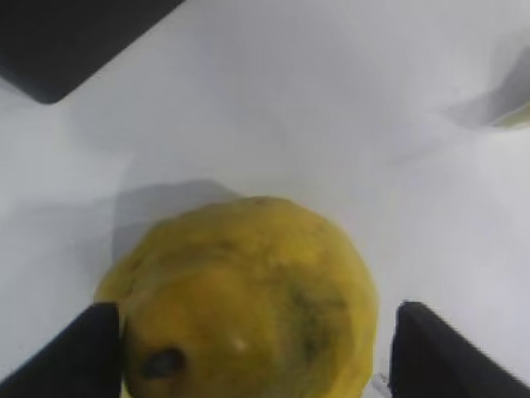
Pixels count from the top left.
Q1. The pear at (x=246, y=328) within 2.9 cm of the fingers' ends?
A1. yes

